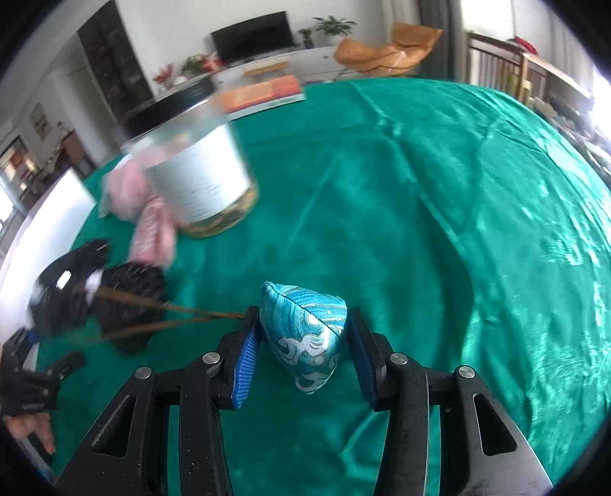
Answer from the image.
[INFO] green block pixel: Not in view.
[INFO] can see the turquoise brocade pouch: Yes.
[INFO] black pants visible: No.
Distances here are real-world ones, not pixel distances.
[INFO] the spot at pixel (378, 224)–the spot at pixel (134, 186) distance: 23.8 cm.
